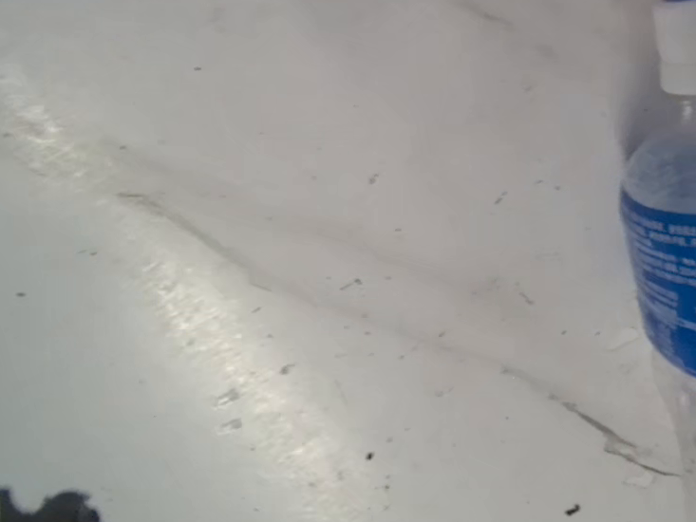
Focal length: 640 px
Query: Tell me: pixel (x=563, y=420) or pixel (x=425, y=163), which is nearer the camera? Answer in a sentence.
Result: Of pixel (x=563, y=420) and pixel (x=425, y=163), the shallower in depth is pixel (x=425, y=163).
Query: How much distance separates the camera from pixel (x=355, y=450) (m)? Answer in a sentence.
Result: The camera is separated from pixel (x=355, y=450) by 0.223 m.
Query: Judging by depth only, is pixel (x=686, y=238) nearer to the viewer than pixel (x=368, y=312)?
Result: Yes.
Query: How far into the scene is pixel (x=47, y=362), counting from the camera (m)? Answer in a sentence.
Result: The distance between the lens and pixel (x=47, y=362) is 0.210 m.
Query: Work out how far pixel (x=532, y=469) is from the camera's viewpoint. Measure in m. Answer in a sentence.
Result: The camera is separated from pixel (x=532, y=469) by 0.226 m.
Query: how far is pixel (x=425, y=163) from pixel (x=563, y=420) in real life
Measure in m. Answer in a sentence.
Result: Measured in 3D, the distance from pixel (x=563, y=420) to pixel (x=425, y=163) is 0.099 m.
